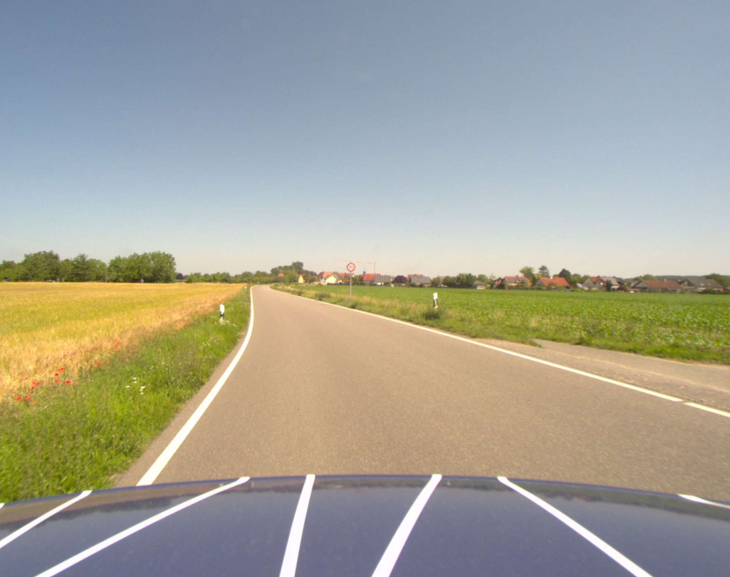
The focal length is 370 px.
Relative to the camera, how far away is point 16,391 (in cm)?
464

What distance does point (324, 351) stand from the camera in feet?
30.2

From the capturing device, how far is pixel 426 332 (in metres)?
12.1

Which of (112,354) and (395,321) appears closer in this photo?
(112,354)

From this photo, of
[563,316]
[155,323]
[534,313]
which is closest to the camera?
[155,323]

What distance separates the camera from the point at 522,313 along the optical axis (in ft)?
98.5

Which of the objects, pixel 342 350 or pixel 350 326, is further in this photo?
pixel 350 326

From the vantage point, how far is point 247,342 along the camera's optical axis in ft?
35.9

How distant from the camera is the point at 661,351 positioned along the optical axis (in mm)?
10843

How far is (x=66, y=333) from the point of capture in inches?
424

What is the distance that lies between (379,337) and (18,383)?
844cm

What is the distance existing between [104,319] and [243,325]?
672 cm

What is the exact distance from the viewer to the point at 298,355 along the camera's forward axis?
8.79 meters

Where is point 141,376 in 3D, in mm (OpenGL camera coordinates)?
(-4225, -1648, -6444)

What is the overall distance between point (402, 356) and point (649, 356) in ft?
20.1

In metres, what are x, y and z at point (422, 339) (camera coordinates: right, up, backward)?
(1.50, -1.42, -10.85)

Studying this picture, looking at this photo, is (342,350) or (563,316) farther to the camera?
(563,316)

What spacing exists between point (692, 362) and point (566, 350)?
2.54 m

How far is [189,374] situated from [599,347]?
11045 mm

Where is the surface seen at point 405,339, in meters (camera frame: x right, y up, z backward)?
(1.02, -1.44, -10.75)

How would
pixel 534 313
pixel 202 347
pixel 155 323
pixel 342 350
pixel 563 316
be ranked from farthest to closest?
pixel 534 313 → pixel 563 316 → pixel 155 323 → pixel 342 350 → pixel 202 347

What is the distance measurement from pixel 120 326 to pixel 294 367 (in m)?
8.75

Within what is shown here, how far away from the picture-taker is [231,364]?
7.85m
